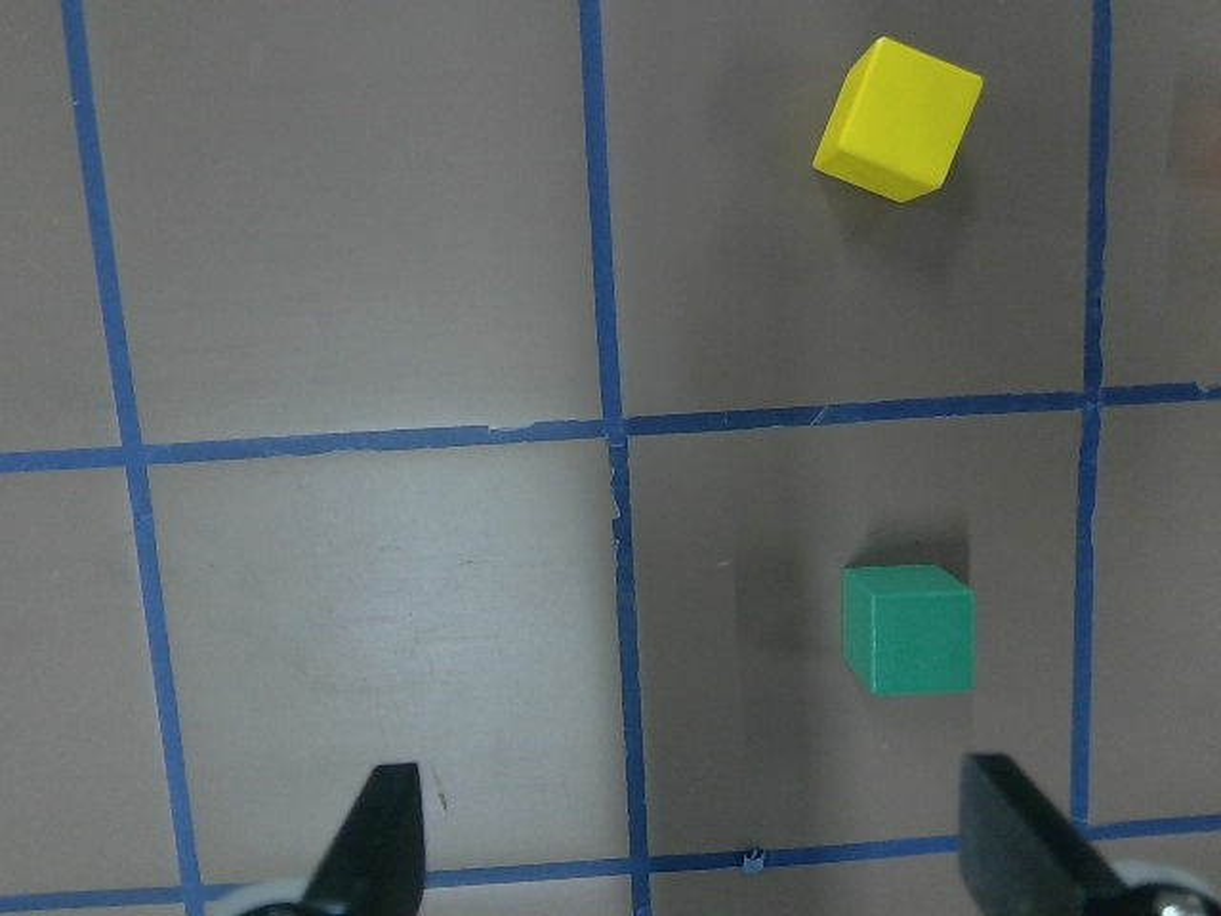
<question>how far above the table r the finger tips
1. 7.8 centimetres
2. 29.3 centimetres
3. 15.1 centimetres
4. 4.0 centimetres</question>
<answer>2</answer>
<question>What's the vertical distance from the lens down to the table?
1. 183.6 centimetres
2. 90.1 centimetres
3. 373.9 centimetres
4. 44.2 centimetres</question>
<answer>4</answer>
